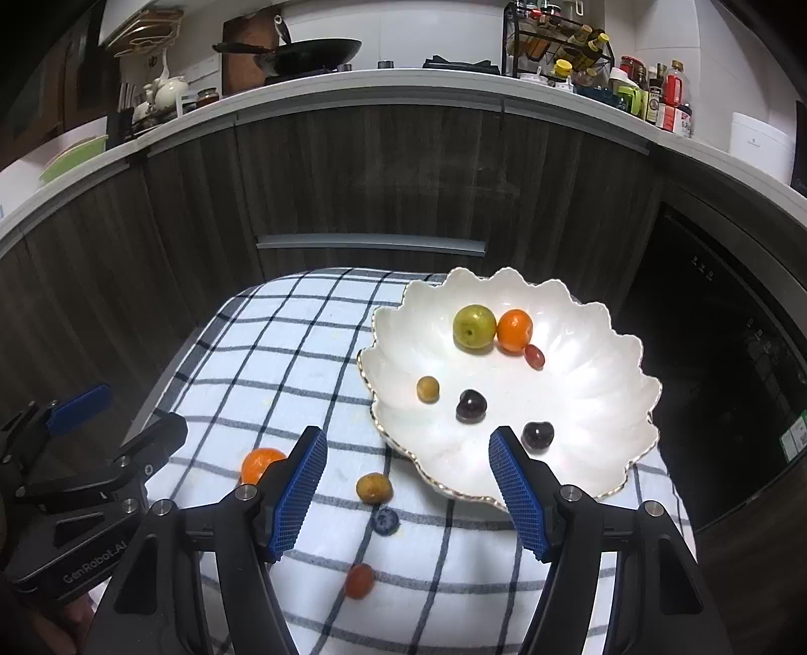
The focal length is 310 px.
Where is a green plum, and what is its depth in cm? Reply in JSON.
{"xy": [474, 321], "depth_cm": 31.6}
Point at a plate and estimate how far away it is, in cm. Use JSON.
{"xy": [592, 390], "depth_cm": 28.6}
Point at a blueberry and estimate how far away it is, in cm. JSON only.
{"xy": [385, 519], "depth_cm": 20.3}
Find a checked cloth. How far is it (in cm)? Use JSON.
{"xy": [270, 369], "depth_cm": 32.1}
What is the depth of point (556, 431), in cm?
26.5
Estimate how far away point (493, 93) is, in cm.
42.3
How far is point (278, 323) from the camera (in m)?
0.38
